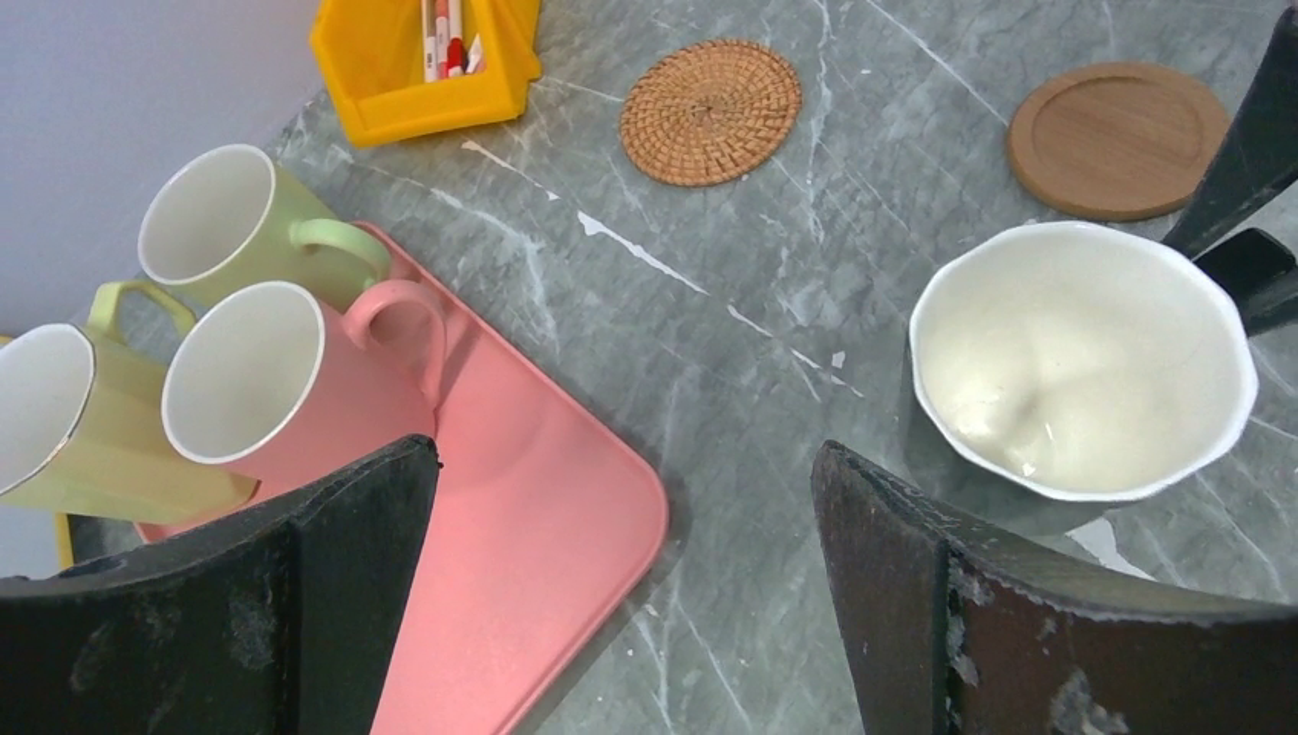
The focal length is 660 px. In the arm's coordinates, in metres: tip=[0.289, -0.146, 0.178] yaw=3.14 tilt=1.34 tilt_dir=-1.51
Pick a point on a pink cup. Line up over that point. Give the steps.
Pink cup: pixel (322, 378)
Going straight down, the gripper lands at: (739, 564)
Error right in the image ≈ -0.147 m
Error up in the image ≈ 0.061 m
Image right, in the arm's axes = (cos(yaw), sin(yaw)) = (cos(3.14), sin(3.14)) = (-1.000, 0.002)
Image up, in the arm's axes = (-sin(yaw), cos(yaw)) = (-0.002, -1.000)
Move = error right × image right + error up × image up = -0.147 × (-1.000, 0.002) + 0.061 × (-0.002, -1.000) = (0.147, -0.061) m
Target = tip + move = (0.289, -0.146) + (0.147, -0.061) = (0.436, -0.207) m
Distance to move = √(0.147² + (-0.061)²) = 0.159 m
Lined up before the move (within 0.02 m)? 0.159 ≥ 0.02, so no
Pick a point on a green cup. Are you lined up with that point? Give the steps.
Green cup: pixel (236, 202)
Going straight down, the gripper lands at: (739, 564)
Error right in the image ≈ -0.246 m
Error up in the image ≈ 0.183 m
Image right, in the arm's axes = (cos(yaw), sin(yaw)) = (cos(3.14), sin(3.14)) = (-1.000, 0.002)
Image up, in the arm's axes = (-sin(yaw), cos(yaw)) = (-0.002, -1.000)
Move = error right × image right + error up × image up = -0.246 × (-1.000, 0.002) + 0.183 × (-0.002, -1.000) = (0.246, -0.183) m
Target = tip + move = (0.289, -0.146) + (0.246, -0.183) = (0.535, -0.329) m
Distance to move = √(0.246² + (-0.183)²) = 0.307 m
Lined up (within 0.02 m)? 0.307 ≥ 0.02, so no
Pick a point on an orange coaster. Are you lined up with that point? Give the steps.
Orange coaster: pixel (714, 103)
Going straight down, the gripper lands at: (739, 564)
Error right in the image ≈ 0.002 m
Error up in the image ≈ 0.260 m
Image right, in the arm's axes = (cos(yaw), sin(yaw)) = (cos(3.14), sin(3.14)) = (-1.000, 0.002)
Image up, in the arm's axes = (-sin(yaw), cos(yaw)) = (-0.002, -1.000)
Move = error right × image right + error up × image up = 0.002 × (-1.000, 0.002) + 0.260 × (-0.002, -1.000) = (-0.003, -0.260) m
Target = tip + move = (0.289, -0.146) + (-0.003, -0.260) = (0.286, -0.406) m
Distance to move = √((-0.003)² + (-0.260)²) = 0.260 m
Lined up (within 0.02 m)? 0.260 ≥ 0.02, so no
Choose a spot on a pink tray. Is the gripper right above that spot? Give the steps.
Pink tray: pixel (547, 529)
Going straight down, the gripper lands at: (739, 564)
Error right in the image ≈ -0.092 m
Error up in the image ≈ 0.019 m
Image right, in the arm's axes = (cos(yaw), sin(yaw)) = (cos(3.14), sin(3.14)) = (-1.000, 0.002)
Image up, in the arm's axes = (-sin(yaw), cos(yaw)) = (-0.002, -1.000)
Move = error right × image right + error up × image up = -0.092 × (-1.000, 0.002) + 0.019 × (-0.002, -1.000) = (0.092, -0.019) m
Target = tip + move = (0.289, -0.146) + (0.092, -0.019) = (0.381, -0.165) m
Distance to move = √(0.092² + (-0.019)²) = 0.094 m
Lined up (within 0.02 m)? 0.094 ≥ 0.02, so no
